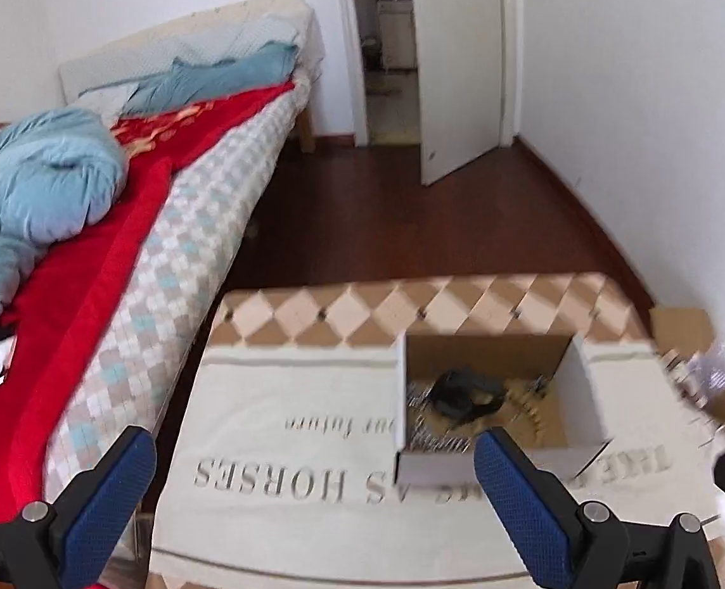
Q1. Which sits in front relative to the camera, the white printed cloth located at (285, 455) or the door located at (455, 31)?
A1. Looks like the white printed cloth.

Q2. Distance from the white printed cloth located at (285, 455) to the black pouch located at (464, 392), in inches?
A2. About 6.8 in, straight-line.

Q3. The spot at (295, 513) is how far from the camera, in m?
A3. Roughly 0.291 m.

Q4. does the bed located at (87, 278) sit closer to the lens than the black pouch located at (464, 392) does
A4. No.

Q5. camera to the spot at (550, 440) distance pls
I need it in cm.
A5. It's 32.9 cm away.

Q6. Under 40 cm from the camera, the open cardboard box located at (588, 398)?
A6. Yes.

